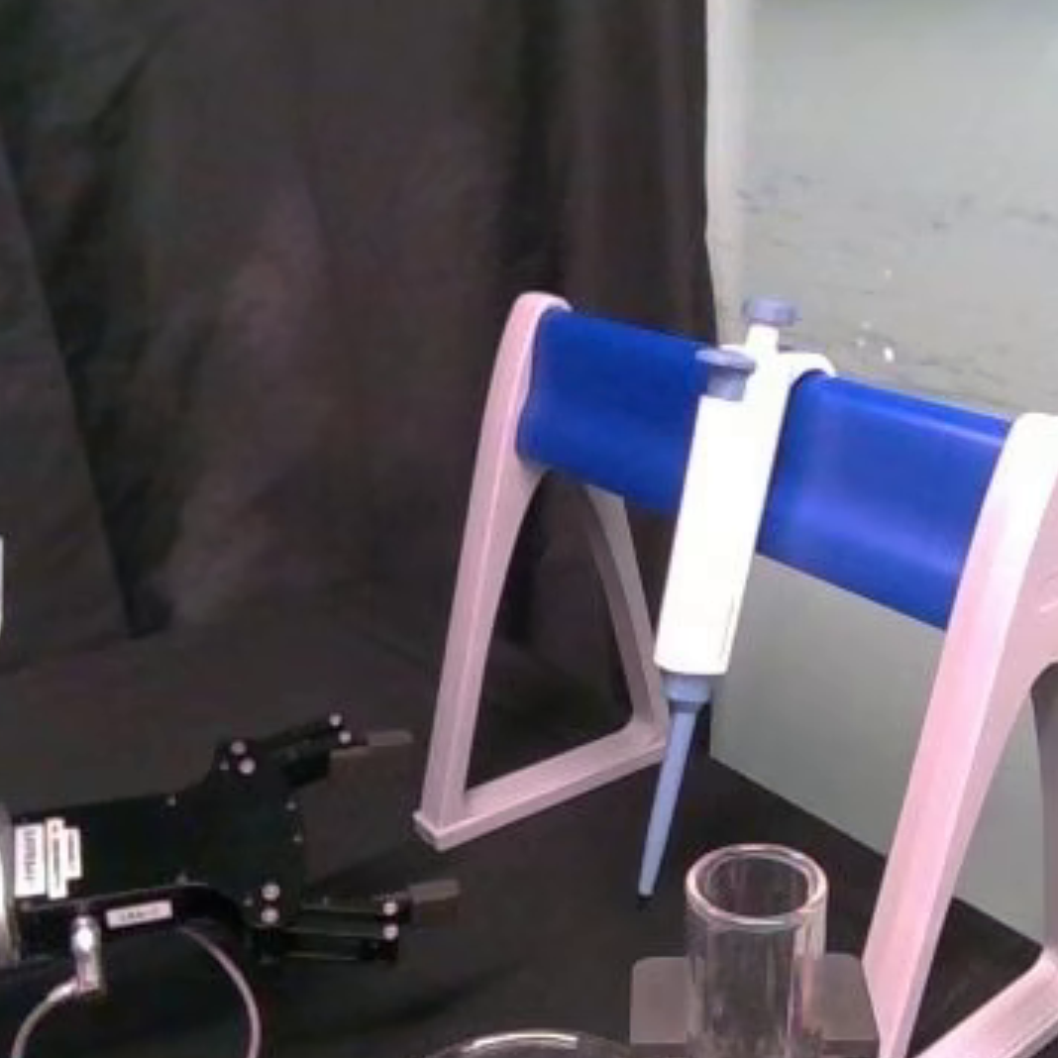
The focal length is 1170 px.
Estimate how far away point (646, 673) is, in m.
0.66
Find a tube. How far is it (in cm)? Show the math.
Position in the image: (741, 878)
Edge pixels: (687, 1038), (818, 1038)
Apparent size = 818 − 687 = 131 px
True size ≈ 1.6 cm
Distance from the camera = focal length × true size / apparent size = 1170 × 1.6 / 131 = 14.3 cm
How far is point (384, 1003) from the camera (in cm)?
51.3
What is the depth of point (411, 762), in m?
0.68
